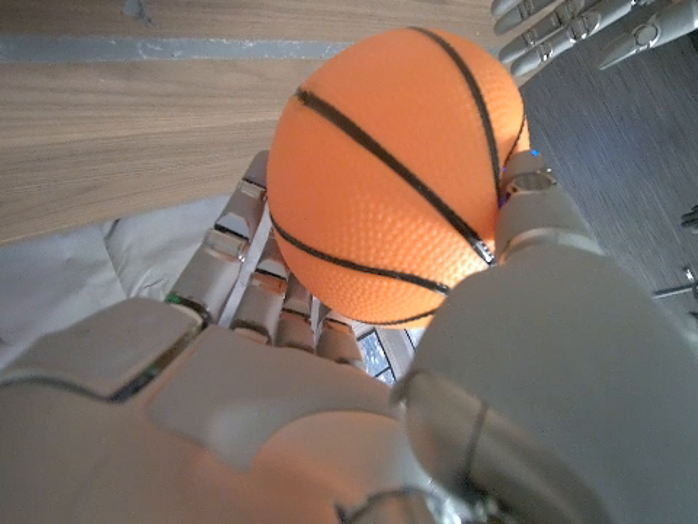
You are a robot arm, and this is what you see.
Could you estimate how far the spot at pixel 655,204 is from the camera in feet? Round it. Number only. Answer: 6
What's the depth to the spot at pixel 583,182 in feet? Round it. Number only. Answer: 6
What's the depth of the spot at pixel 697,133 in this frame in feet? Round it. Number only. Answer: 5
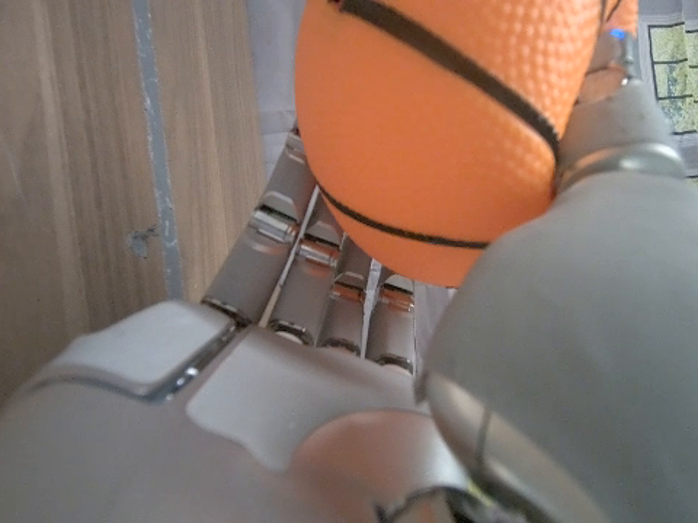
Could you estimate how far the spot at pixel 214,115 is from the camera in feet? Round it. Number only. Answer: 1
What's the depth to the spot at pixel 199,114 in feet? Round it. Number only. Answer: 1
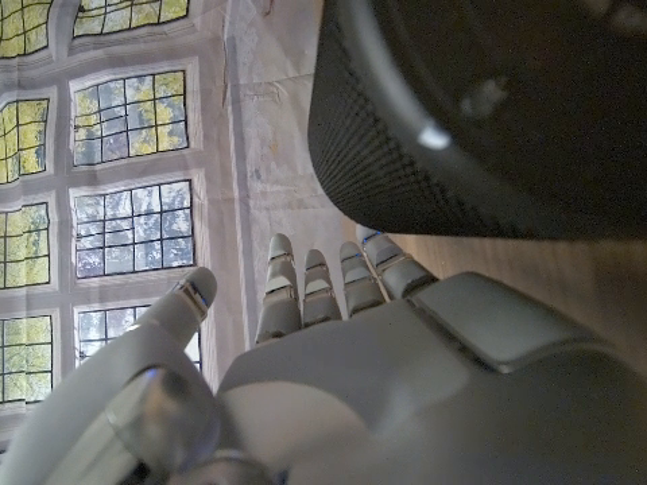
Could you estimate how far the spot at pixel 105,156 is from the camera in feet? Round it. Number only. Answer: 2
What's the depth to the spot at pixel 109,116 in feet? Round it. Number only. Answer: 2
